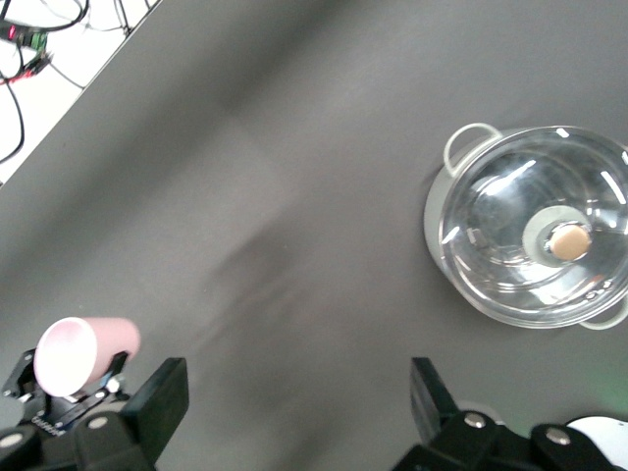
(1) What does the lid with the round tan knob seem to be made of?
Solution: The lid seems to be made of clear glass.
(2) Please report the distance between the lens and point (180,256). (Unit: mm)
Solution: 645 millimeters or so.
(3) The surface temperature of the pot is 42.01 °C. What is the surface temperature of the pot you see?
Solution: 42.01 °C
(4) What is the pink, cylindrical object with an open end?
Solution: Cup
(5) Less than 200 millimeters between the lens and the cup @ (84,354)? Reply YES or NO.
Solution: NO
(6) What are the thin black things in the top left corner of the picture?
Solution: Black cables
